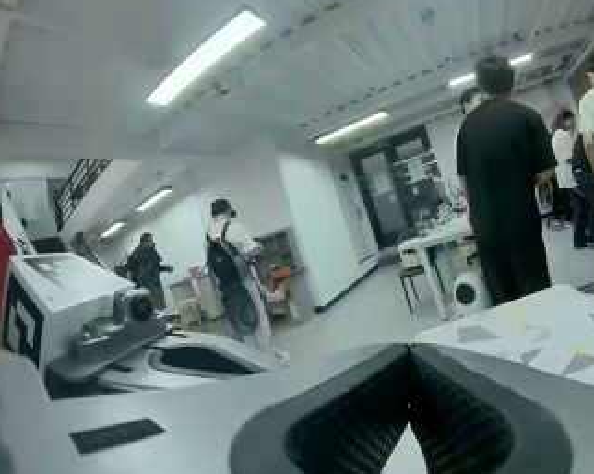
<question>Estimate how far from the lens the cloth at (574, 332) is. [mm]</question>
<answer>roughly 414 mm</answer>
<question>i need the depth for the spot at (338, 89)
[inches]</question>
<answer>roughly 138.6 in</answer>
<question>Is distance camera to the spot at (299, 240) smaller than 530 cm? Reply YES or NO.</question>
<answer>YES</answer>
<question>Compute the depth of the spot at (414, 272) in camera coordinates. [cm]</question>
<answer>roughly 263.3 cm</answer>
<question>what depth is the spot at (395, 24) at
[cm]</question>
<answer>roughly 223.2 cm</answer>
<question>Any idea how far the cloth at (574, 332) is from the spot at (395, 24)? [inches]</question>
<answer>roughly 117.8 in</answer>
